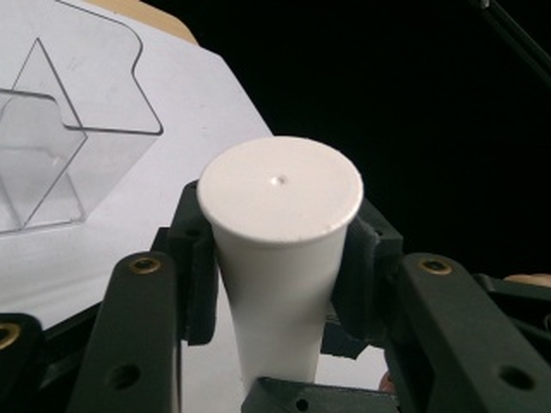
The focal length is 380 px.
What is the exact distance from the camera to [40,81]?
0.18 metres

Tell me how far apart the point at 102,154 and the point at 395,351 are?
0.15 m

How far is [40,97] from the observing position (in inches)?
4.74

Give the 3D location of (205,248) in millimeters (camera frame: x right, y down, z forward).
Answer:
(-16, 9, 83)

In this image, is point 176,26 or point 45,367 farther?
point 176,26

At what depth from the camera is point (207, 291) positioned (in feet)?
0.28

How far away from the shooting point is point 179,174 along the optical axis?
323mm

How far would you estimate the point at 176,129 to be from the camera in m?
0.36

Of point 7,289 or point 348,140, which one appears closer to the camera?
point 7,289

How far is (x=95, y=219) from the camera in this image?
23.1 cm

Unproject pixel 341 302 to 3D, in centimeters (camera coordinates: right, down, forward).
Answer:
(1.6, 2.3, 9.3)

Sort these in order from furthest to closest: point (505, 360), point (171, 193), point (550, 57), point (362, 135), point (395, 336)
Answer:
1. point (362, 135)
2. point (550, 57)
3. point (171, 193)
4. point (395, 336)
5. point (505, 360)

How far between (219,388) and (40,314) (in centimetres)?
11.7

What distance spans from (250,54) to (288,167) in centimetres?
109.6

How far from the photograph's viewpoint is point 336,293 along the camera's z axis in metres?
0.09

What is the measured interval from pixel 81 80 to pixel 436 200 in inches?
34.23

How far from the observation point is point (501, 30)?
813mm

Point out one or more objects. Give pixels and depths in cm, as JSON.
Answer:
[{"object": "white glue tube", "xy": [278, 250], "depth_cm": 7.3}]
